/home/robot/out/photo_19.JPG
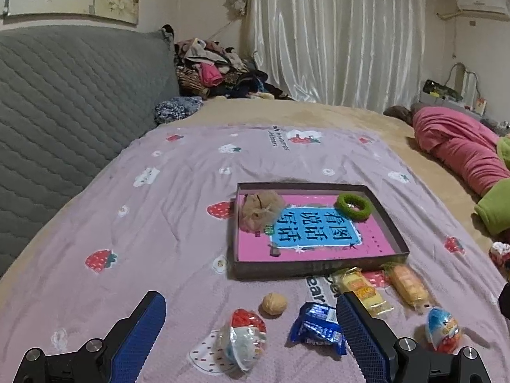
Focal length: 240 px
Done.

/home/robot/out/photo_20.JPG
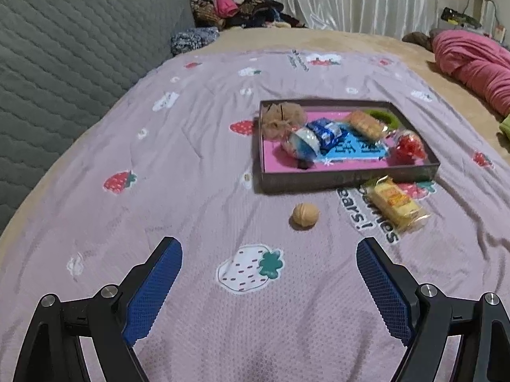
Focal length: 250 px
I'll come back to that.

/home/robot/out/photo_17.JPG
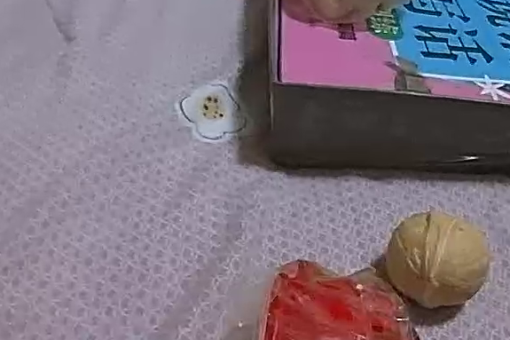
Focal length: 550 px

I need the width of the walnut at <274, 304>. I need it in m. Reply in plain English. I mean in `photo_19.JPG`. The breadth of the walnut at <274, 304> is about 0.03 meters.
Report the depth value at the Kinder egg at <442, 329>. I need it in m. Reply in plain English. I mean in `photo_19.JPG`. The Kinder egg at <442, 329> appears at a camera distance of 0.22 meters.
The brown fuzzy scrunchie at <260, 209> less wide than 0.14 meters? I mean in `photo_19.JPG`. yes
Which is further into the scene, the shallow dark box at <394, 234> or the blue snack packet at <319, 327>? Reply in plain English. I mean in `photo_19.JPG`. Out of the shallow dark box at <394, 234> and the blue snack packet at <319, 327>, the one further from the camera is the shallow dark box.
